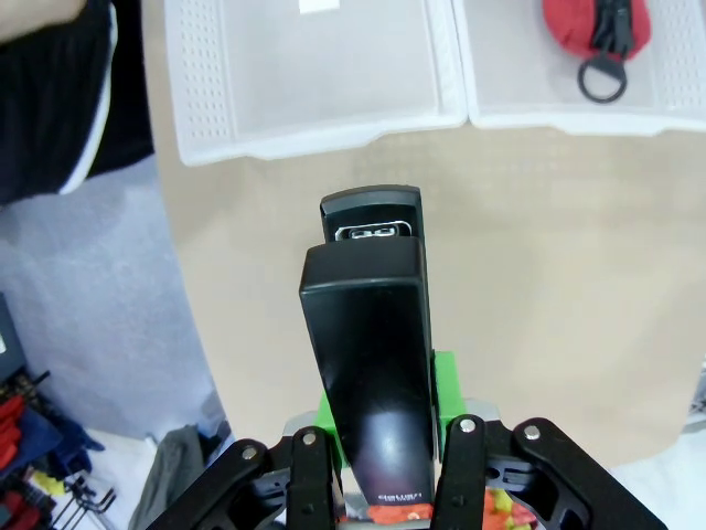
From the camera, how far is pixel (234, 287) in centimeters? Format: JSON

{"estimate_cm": 40.0}

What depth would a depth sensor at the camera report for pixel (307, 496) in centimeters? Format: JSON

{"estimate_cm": 8.1}

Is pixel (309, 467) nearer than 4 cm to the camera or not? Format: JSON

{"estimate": false}

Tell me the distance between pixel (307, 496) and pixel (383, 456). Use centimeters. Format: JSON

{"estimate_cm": 3.7}

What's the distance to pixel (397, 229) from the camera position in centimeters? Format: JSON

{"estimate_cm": 11.9}

